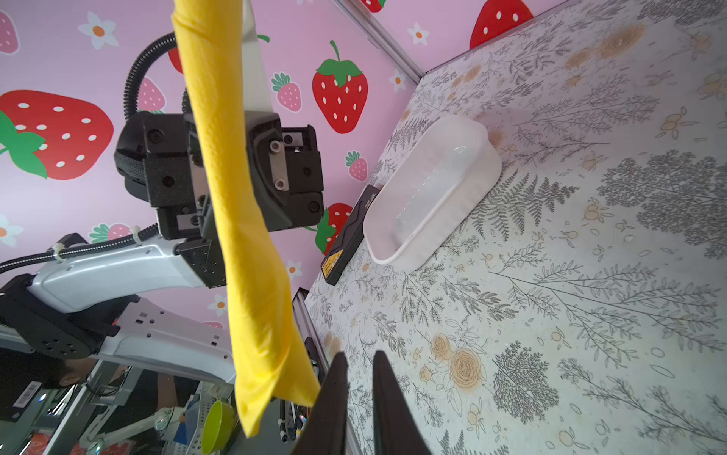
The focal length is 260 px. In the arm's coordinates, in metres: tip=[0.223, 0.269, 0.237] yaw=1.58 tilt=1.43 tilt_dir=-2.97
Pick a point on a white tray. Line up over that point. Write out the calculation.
White tray: pixel (432, 185)
Spot straight below the gripper: below the picture
Offset right in the picture ≈ -0.025 m
Offset up in the picture ≈ 0.370 m
Picture right, in the arm's axes = (cos(yaw), sin(yaw)) = (cos(1.58), sin(1.58)) = (-0.009, 1.000)
Picture up, in the arm's axes = (-sin(yaw), cos(yaw)) = (-1.000, -0.009)
Move = offset right * picture right + offset up * picture up = -0.025 * (-0.009, 1.000) + 0.370 * (-1.000, -0.009) = (-0.370, -0.028) m
Target = tip + move = (0.223, 0.269) + (-0.370, -0.028) = (-0.147, 0.241) m
Length of the move = sqrt((-0.370)^2 + (-0.028)^2) = 0.371 m
Lined up to begin with (within 0.02 m)? 0.371 >= 0.02, so no
